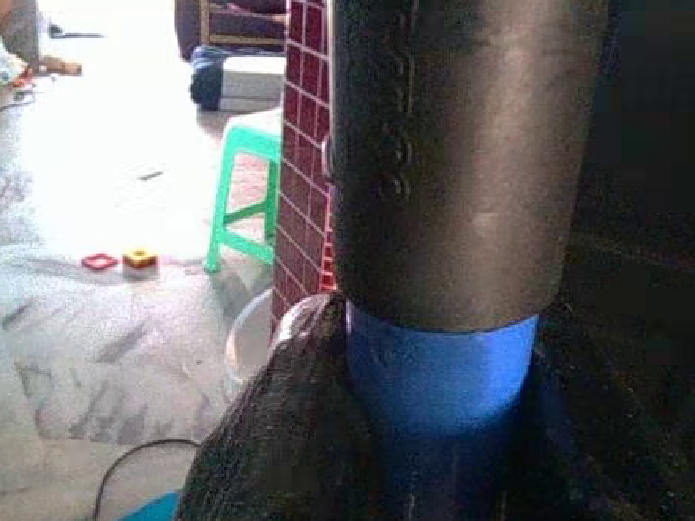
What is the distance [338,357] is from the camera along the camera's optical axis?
7.4 centimetres

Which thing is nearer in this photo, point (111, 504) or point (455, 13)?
point (455, 13)

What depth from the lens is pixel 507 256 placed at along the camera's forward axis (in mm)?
60

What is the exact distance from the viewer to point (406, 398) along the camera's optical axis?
0.07 meters

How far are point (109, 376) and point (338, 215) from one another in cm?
139.3

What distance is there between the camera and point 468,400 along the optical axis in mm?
65

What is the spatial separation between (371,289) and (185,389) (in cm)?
134.0

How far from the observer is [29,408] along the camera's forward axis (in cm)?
124.1

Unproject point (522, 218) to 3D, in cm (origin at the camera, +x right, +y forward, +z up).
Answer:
(1.6, 6.0, 0.4)

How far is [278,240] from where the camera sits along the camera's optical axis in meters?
0.92

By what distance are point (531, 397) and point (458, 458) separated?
0.01 meters

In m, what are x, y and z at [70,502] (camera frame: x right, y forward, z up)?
(-0.458, 1.063, -0.402)

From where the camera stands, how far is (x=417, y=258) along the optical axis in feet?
0.20

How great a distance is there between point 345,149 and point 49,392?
1385 mm

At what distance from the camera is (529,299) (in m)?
0.06

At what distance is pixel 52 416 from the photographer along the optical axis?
1231 mm

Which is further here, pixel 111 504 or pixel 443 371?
pixel 111 504

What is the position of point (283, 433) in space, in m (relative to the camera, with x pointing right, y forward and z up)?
(-0.006, 0.061, -0.017)

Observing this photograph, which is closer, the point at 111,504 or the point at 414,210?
the point at 414,210

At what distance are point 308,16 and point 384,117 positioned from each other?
2.388 feet

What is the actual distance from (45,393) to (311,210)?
80.0cm
